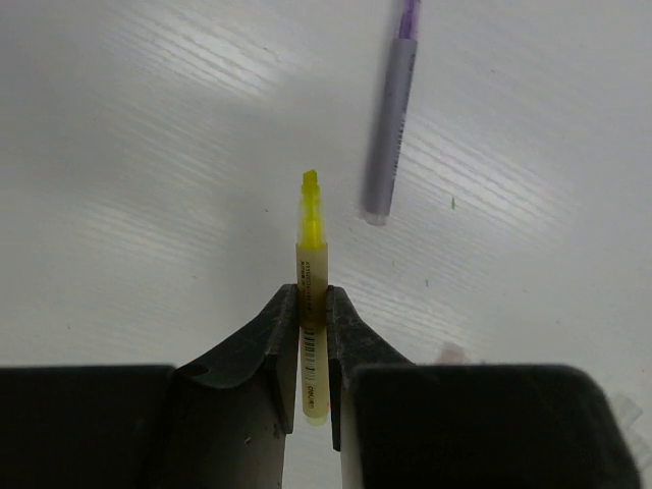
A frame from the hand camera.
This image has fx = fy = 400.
### Is the point at x=254, y=149 at a shallower depth than the point at x=305, y=372? Return a boolean.
false

### Is the point at x=113, y=29 at a shallower depth than the point at x=26, y=249? Return a boolean.
true

### Report the point-to-point distance between the point at x=305, y=372 and the point at x=50, y=155.
approximately 14.2cm

### Tell me the distance from the viewpoint to the point at x=286, y=120.
approximately 17.5cm

### Need depth of the point at x=51, y=66 from the camera.
approximately 15.9cm

### Is the point at x=50, y=155 more than 10cm from where the picture was taken? Return a boolean.
true

